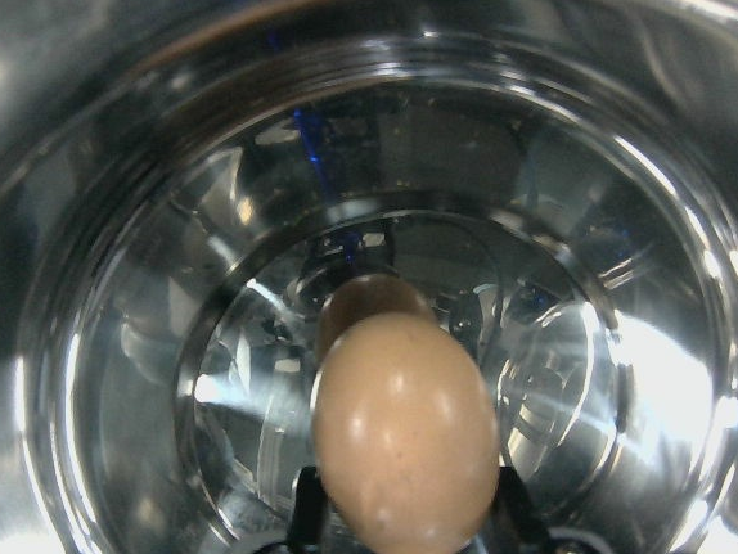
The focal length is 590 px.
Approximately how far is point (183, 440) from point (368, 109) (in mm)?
117

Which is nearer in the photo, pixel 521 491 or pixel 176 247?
pixel 521 491

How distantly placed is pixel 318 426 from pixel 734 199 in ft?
0.423

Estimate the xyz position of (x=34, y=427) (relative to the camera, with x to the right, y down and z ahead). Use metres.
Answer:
(-0.104, 0.047, 0.182)

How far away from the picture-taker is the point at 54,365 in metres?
0.177

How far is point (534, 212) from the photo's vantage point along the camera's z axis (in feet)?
0.521

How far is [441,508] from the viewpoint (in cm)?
12.8

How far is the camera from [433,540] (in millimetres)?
130

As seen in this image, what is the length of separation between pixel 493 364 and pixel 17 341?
14.1 centimetres

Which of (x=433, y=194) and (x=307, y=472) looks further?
(x=433, y=194)

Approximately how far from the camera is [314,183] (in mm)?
184

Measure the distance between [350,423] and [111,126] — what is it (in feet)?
0.306

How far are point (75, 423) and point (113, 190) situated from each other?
76 millimetres

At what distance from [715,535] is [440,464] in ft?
0.383

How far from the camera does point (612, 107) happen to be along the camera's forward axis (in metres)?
0.148

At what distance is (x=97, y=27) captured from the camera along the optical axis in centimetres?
11.8

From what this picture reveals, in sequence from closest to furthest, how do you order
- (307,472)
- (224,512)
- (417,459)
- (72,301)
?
1. (417,459)
2. (307,472)
3. (72,301)
4. (224,512)

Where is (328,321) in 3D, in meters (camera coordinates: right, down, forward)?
(-0.011, 0.012, 0.164)

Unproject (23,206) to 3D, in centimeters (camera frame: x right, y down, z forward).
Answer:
(-8.4, -1.7, 14.4)

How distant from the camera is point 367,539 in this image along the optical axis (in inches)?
5.26

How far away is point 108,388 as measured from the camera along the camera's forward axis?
7.08 inches

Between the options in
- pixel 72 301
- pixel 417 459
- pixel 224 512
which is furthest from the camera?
pixel 224 512
